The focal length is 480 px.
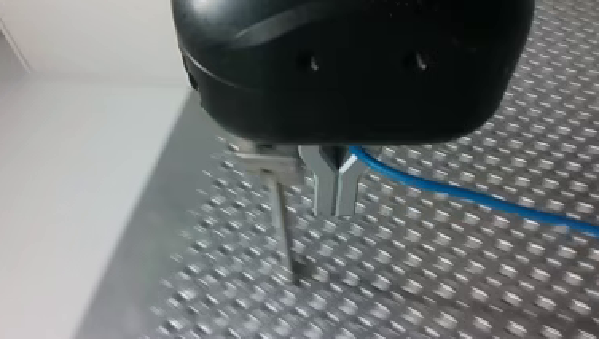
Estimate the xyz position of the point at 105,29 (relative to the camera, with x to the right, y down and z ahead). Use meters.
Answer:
(-0.585, -0.424, 1.468)

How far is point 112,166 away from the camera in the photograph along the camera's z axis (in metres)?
1.400

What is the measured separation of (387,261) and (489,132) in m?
0.156

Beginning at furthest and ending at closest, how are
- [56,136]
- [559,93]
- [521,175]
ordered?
[56,136] → [559,93] → [521,175]

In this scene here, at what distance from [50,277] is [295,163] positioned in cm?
115.3

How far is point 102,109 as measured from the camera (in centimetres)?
156.2

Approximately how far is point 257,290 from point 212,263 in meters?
0.040

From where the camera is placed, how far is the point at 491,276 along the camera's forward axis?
1.051 feet

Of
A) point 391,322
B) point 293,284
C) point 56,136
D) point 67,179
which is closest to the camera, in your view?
point 391,322

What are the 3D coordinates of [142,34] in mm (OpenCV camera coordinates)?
(-472, -408, 1462)

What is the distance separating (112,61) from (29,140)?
354 mm

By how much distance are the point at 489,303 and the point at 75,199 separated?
4.133 ft

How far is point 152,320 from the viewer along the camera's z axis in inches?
12.37

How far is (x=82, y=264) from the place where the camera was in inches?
47.13

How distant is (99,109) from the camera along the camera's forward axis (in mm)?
1563

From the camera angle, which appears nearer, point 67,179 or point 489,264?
point 489,264

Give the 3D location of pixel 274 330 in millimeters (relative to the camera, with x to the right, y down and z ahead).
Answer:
(-16, 101, 305)

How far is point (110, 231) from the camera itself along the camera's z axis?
125.7 cm

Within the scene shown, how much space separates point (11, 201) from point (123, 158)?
316 millimetres

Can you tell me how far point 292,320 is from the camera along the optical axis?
30.8cm

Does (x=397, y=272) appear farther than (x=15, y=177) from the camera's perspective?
No

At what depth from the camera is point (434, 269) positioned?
32.6 cm
